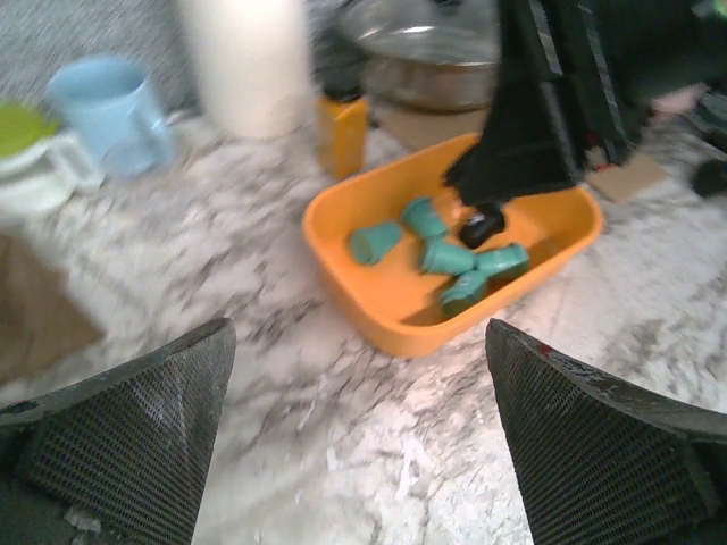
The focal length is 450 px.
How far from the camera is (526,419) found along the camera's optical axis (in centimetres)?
11.1

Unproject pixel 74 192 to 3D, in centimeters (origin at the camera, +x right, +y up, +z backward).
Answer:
(-29.8, 8.4, -45.4)

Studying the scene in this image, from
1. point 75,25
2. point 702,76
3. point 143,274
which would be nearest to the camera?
point 702,76

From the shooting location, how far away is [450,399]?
342mm

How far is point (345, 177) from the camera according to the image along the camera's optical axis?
48.9 cm

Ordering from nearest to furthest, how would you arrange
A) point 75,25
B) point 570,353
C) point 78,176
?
point 570,353, point 78,176, point 75,25

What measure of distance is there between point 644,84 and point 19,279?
42.6 cm

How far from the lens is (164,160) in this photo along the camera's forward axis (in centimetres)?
42.5

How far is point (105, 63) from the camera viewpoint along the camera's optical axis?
44.5 centimetres

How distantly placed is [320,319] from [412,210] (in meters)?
0.136

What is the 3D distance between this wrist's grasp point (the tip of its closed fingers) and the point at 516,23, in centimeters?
16.1

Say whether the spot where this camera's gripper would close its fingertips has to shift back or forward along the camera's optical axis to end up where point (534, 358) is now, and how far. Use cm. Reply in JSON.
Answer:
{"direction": "back", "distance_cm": 4.4}

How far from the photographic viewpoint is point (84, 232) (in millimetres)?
424

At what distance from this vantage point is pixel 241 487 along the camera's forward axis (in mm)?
296

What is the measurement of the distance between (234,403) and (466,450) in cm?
17.3

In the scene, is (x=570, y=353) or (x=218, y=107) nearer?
(x=570, y=353)

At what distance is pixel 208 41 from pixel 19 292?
284 millimetres

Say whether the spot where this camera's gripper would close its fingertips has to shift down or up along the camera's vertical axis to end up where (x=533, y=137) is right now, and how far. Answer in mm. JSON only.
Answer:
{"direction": "up", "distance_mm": 88}

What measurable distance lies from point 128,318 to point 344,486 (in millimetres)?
224

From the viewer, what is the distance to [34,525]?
0.215ft

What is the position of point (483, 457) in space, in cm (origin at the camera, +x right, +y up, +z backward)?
(8.6, -13.1, -31.7)

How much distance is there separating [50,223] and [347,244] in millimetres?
290

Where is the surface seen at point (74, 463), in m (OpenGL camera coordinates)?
(-0.046, -0.030, -0.070)

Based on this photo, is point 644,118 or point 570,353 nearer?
point 644,118

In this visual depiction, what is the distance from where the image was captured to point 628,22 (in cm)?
18.3

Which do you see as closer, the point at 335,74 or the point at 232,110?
the point at 335,74

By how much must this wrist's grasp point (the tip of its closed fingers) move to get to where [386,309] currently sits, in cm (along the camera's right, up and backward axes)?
(2.7, -1.2, -23.5)
